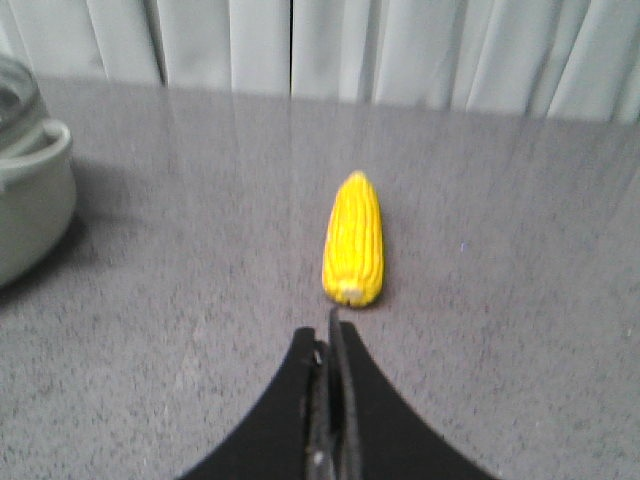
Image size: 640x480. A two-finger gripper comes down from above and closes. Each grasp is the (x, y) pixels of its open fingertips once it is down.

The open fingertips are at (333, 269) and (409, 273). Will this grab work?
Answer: No

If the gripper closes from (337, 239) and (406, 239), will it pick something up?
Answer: No

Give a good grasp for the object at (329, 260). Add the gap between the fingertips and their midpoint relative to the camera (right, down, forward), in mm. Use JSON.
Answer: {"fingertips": [[316, 236], [390, 240]], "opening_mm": 70, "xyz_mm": [35, 10, 467]}

